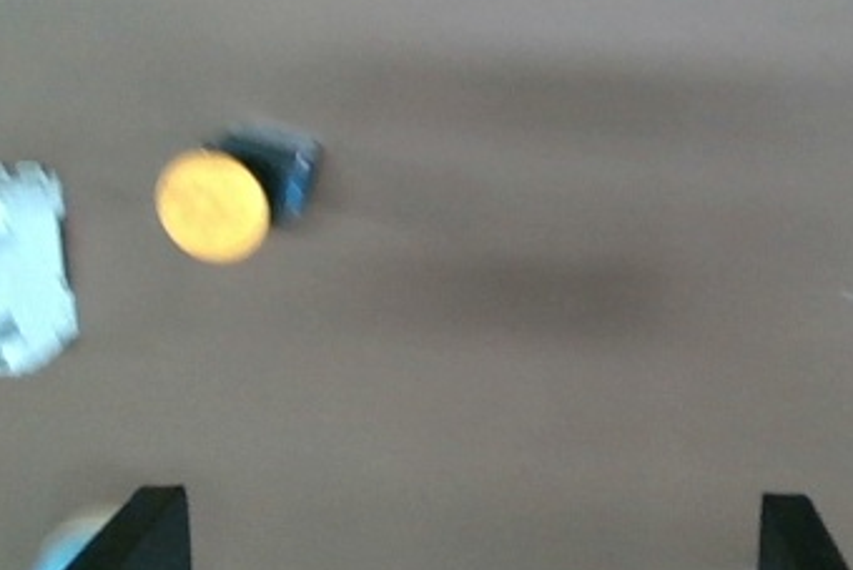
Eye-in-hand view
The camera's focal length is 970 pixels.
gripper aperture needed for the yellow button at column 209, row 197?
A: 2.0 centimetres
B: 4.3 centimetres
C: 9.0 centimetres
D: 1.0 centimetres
B
